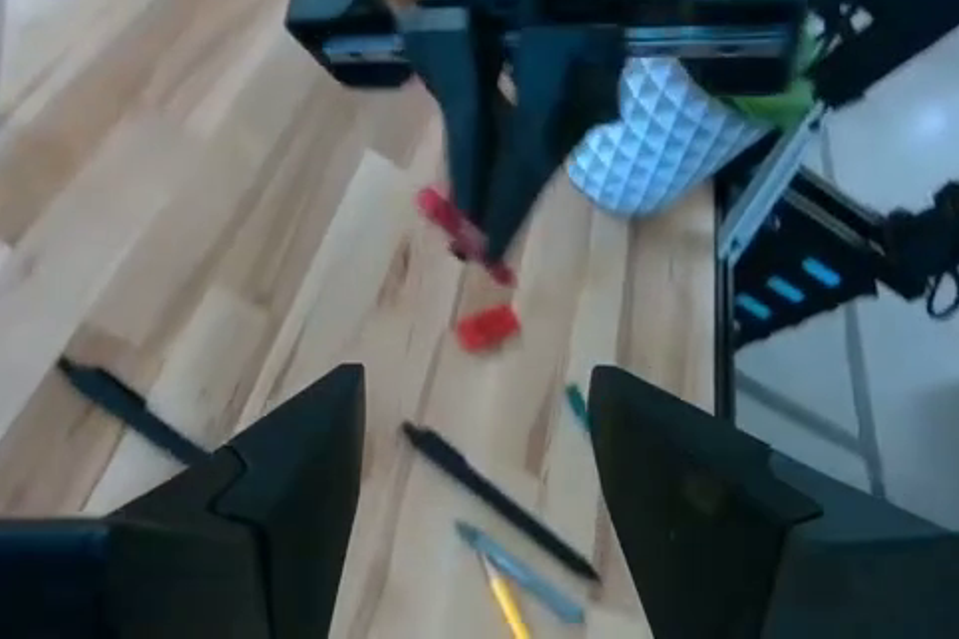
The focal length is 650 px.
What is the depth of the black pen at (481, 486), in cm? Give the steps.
Actual span ≈ 14.5 cm
Opposite edges: (404, 422), (594, 580)
Apparent span = √((594 − 404)² + (580 − 422)²) = 247 px
Distance = focal length × actual span ÷ apparent span = 650 × 14.5 ÷ 247 = 38.2 cm
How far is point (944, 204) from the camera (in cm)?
64.3
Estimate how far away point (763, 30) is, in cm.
20.7
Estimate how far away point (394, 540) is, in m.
0.333
